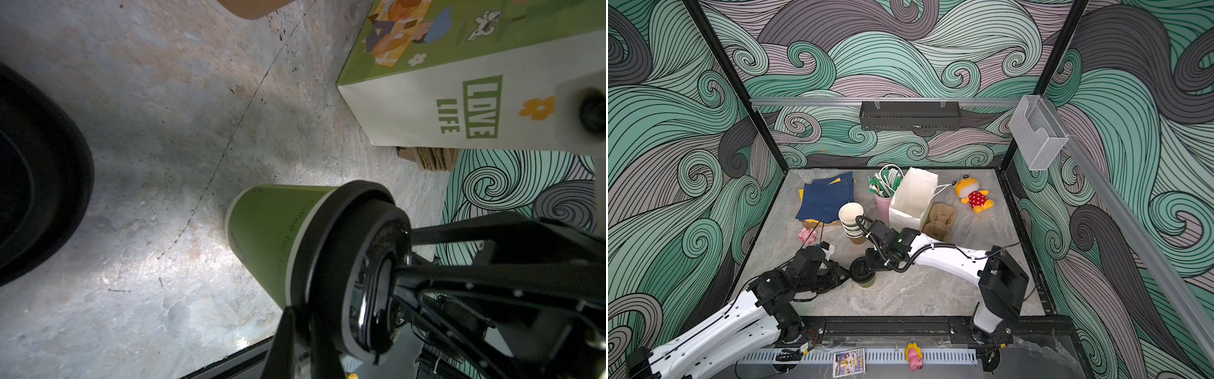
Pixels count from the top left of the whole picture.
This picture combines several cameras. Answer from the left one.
Relative to where the gripper currently aims, the black sip lid at x=354, y=262 lies 2.3 centimetres right and 2.9 centimetres up.
According to the wrist camera, the white paper bag at x=459, y=82 sits relative to the claw's center line at 8.7 centimetres up.
Measured against the claw, the white paper bag at x=459, y=82 lies right.
Measured from the camera, the black sip lid at x=354, y=262 is 8.3 centimetres away.
Counting only the direction the gripper points, the white paper bag at x=459, y=82 is ahead of the jaw tips by 12.8 centimetres.
